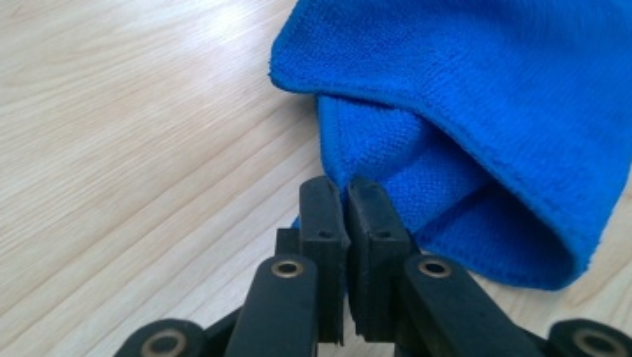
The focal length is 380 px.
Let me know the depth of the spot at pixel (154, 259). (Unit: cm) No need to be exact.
13 centimeters.

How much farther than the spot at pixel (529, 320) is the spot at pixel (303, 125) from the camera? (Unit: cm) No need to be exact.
4 centimeters.

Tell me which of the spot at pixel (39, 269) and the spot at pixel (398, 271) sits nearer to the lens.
The spot at pixel (398, 271).

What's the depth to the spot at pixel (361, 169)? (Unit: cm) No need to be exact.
12 centimeters.

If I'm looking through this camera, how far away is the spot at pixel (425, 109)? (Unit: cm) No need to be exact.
13 centimeters.

